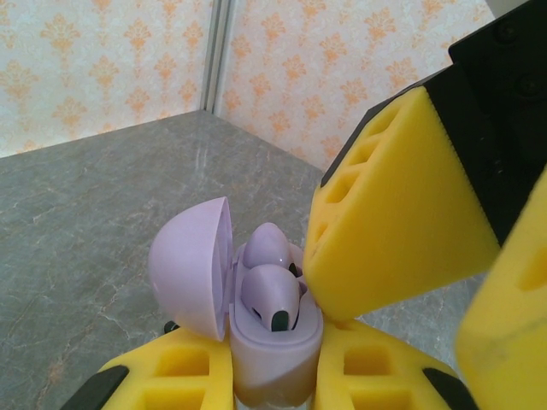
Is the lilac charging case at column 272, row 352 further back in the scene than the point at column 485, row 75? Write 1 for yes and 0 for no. 0
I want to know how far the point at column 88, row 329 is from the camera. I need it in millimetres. approximately 318 millimetres
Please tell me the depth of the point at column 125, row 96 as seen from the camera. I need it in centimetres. approximately 65.3 centimetres
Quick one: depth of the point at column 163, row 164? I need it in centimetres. approximately 57.9 centimetres
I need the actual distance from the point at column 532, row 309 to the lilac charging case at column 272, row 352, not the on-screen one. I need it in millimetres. approximately 43 millimetres
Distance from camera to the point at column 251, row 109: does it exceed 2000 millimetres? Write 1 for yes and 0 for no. 0
